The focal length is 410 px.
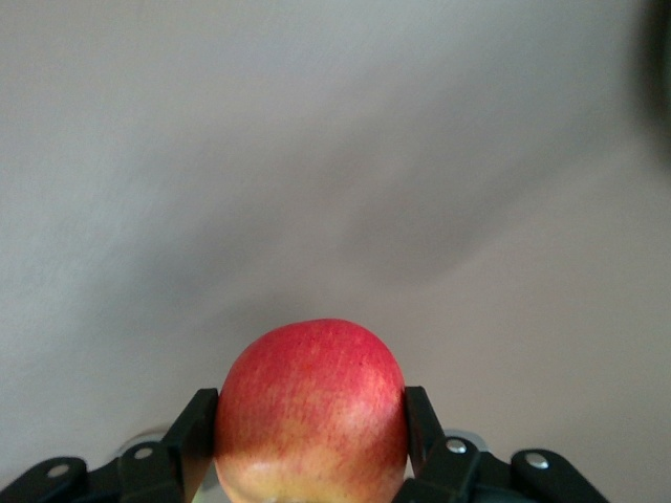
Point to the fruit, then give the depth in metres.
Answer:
[311,411], 0.124 metres

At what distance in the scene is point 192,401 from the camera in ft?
0.46

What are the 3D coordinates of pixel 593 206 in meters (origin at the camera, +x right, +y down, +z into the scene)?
(0.170, -0.031, 0.268)

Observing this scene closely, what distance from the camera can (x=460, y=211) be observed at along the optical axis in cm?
26.3

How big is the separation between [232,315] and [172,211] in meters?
0.08

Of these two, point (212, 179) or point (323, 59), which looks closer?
point (323, 59)

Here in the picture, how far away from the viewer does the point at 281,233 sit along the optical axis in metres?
0.26

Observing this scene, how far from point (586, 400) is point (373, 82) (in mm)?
310

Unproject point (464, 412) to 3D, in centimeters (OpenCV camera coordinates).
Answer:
(10.5, 13.2, 33.3)

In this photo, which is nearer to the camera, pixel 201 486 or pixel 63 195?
pixel 63 195

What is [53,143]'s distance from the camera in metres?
0.23

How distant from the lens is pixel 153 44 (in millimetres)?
213

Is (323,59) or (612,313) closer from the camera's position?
(323,59)

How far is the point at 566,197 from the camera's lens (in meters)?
0.26

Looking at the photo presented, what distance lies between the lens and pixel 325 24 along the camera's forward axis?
21.5 cm

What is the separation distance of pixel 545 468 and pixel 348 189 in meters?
0.18

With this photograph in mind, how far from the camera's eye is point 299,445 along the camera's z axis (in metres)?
0.12

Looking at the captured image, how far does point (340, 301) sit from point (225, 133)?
0.434 ft
